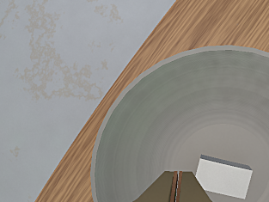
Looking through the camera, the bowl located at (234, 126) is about twenty-two centimetres away.
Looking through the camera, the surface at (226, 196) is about twenty-two centimetres away.
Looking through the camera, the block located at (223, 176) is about twenty centimetres away.
